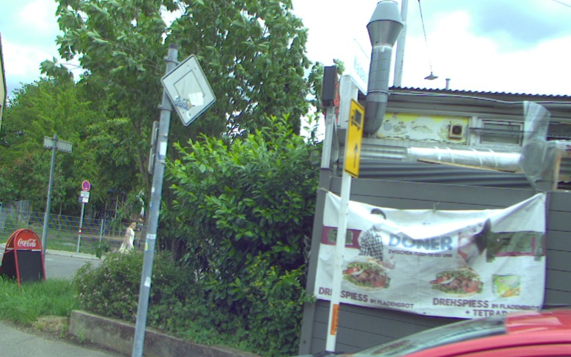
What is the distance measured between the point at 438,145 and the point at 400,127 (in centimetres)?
52

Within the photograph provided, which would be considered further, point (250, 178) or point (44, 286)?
point (44, 286)

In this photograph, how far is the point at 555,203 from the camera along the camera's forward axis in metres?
4.46

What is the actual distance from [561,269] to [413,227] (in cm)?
114

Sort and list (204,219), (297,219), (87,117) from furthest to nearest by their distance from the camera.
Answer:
1. (87,117)
2. (204,219)
3. (297,219)

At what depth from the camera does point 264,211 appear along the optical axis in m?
5.45

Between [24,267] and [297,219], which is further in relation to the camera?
[24,267]

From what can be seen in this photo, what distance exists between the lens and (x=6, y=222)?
25015 millimetres

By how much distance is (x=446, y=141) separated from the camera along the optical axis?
705cm

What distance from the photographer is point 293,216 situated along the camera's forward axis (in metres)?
5.60

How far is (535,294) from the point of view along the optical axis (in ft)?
14.3

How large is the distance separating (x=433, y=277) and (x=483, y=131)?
9.84 feet

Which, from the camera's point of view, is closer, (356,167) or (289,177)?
(356,167)

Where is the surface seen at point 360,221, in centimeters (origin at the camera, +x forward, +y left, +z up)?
(488, -66, -38)

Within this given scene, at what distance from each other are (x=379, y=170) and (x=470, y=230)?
1.71m

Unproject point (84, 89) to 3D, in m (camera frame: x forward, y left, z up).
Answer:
(7.54, 2.96, 1.27)

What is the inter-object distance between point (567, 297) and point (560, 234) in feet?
1.55

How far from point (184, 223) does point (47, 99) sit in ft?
111

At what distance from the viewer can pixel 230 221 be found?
215 inches

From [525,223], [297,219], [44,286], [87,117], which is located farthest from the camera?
[87,117]

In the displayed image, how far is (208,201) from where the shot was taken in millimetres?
5551

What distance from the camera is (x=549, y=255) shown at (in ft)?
14.3

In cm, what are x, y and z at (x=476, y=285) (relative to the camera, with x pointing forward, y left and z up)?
(450, -155, -86)
